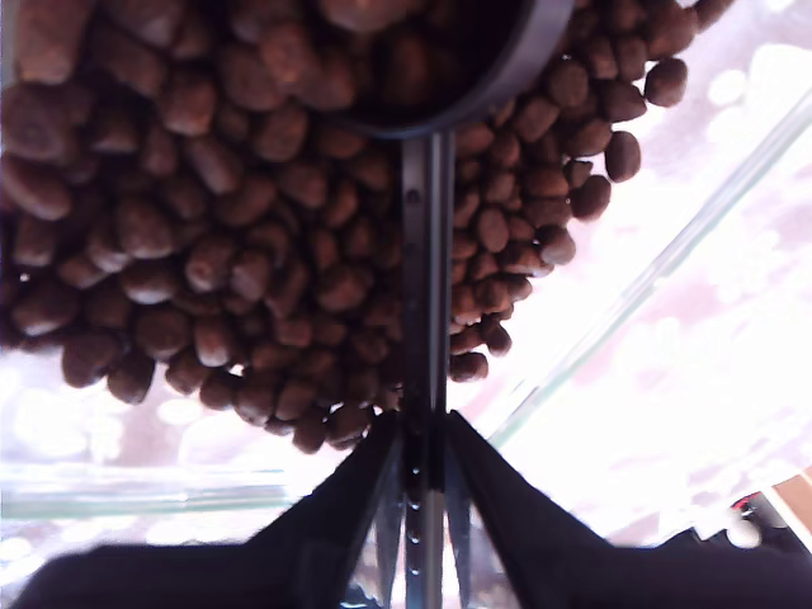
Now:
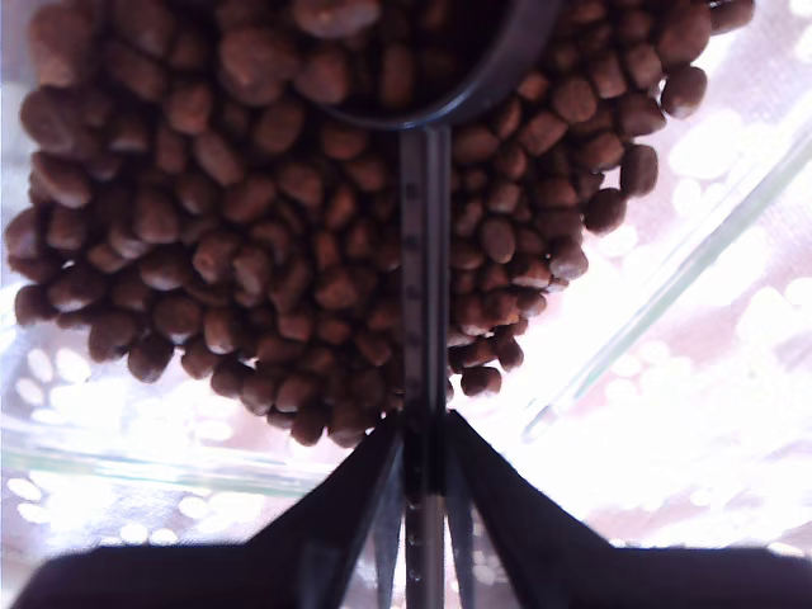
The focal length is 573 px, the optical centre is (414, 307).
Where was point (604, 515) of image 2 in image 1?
hidden
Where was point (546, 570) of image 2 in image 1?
on the gripper
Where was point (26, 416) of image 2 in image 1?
out of view
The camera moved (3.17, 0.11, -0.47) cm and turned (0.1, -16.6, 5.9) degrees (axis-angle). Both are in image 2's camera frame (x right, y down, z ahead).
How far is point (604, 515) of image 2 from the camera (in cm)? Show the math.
Same point in image 1: hidden, so can't triangulate
Estimated depth ≈ 27.8 cm
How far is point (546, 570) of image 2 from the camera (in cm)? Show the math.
Same point in image 1: it moves with the camera, so can't triangulate
Estimated depth ≈ 5.9 cm
